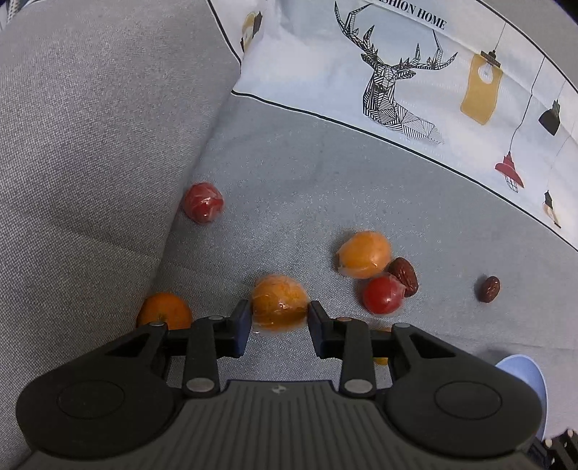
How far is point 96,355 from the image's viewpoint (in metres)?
0.063

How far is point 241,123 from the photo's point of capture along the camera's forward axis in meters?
0.260

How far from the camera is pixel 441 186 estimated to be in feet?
0.904

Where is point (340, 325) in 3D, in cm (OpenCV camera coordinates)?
(2.4, 3.4, 10.5)

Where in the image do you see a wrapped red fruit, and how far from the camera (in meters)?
(202,203), 0.195 meters

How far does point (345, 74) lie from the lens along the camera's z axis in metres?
0.312

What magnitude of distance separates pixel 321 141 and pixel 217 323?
22.6 centimetres

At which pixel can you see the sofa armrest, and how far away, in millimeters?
[90,145], 110 millimeters

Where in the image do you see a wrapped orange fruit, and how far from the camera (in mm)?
(280,302), 152 mm

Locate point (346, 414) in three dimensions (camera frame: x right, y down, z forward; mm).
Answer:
(15, 38, 50)

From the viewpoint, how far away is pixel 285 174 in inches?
9.61

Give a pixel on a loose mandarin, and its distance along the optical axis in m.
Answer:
(164,311), 0.157 m

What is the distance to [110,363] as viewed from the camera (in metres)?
0.061

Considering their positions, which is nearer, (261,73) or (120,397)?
(120,397)

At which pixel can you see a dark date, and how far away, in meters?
[405,271], 0.205 meters

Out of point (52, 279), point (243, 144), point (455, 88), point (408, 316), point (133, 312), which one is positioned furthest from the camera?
point (455, 88)

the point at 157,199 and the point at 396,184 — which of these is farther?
the point at 396,184

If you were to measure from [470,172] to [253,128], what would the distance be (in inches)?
11.67

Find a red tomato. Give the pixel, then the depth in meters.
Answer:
(383, 295), 0.188 meters

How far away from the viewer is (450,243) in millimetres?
244

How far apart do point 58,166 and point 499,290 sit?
0.379 meters

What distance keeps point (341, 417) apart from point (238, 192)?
20.4 centimetres

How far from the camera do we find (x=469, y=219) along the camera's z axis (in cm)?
26.3
